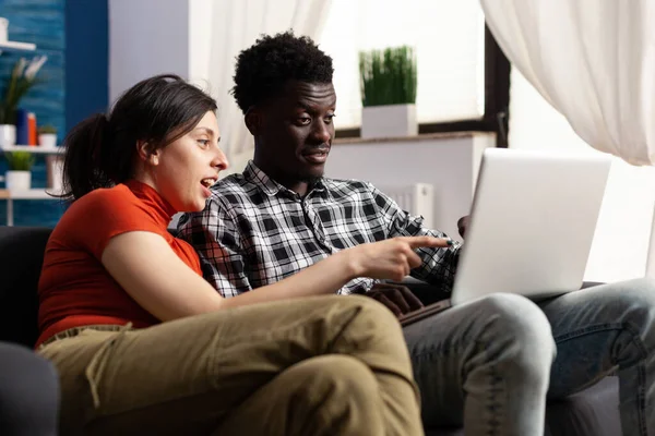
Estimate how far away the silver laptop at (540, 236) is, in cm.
144.0
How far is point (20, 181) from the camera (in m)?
3.857
